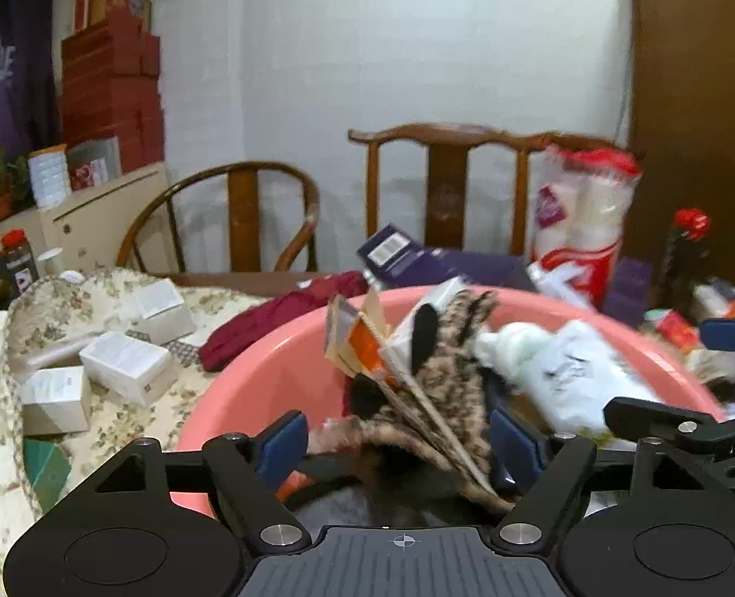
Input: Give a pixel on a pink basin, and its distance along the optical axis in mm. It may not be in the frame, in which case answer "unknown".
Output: (254, 385), 265 millimeters
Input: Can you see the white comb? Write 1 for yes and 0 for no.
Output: 0
